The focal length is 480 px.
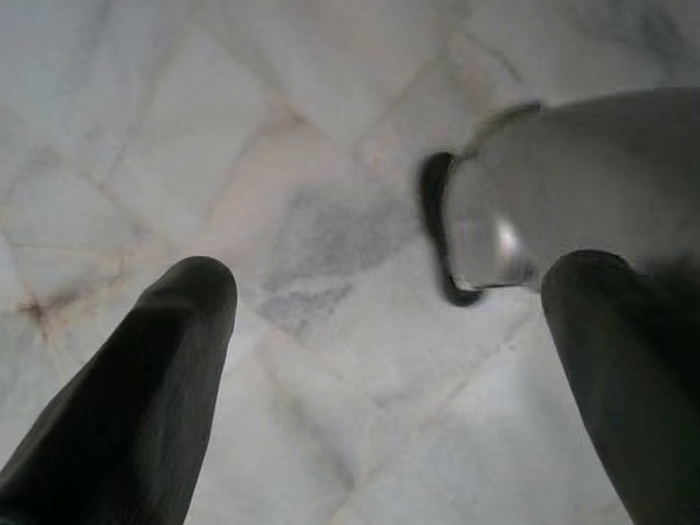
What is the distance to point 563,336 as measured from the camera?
9.4cm

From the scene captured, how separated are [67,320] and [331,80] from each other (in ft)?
1.551

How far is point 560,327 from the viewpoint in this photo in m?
0.094

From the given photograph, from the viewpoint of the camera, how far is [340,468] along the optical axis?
64.1cm

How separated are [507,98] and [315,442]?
0.494 meters

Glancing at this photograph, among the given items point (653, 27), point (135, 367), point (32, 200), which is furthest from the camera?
point (32, 200)

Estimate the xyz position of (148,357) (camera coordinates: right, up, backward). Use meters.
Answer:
(-0.028, -0.013, -0.067)

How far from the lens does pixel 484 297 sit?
58.1 centimetres

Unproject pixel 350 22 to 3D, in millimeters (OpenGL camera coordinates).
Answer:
(1, 275, -540)

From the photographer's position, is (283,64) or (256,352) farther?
(256,352)

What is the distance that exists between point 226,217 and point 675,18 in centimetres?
55.8

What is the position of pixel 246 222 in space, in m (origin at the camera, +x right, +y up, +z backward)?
(-0.129, 0.050, -0.594)

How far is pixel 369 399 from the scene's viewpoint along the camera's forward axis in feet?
2.032

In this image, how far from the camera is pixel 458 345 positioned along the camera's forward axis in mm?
595

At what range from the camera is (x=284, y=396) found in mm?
632

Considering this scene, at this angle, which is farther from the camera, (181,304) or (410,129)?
(410,129)

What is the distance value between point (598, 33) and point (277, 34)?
361 millimetres

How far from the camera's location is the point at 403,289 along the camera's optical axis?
23.20 inches

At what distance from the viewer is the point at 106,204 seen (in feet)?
2.006

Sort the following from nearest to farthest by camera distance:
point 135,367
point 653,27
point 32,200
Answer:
1. point 135,367
2. point 653,27
3. point 32,200

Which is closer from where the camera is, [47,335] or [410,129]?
[410,129]

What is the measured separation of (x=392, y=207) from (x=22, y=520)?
0.537 metres

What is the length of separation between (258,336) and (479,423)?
1.000ft
